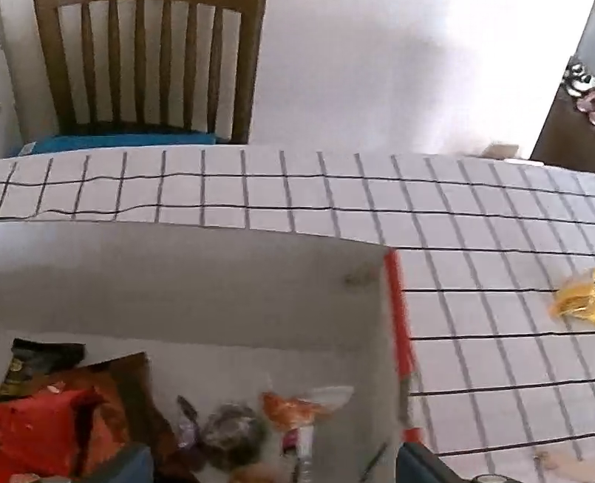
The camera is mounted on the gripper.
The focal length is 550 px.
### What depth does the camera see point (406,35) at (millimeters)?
That's 1108 mm.

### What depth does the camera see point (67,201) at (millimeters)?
That's 455 mm.

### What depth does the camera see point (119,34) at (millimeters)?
That's 986 mm.

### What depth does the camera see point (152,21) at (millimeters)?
That's 979 mm.

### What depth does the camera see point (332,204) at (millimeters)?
That's 488 mm.

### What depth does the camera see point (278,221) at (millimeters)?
That's 464 mm.

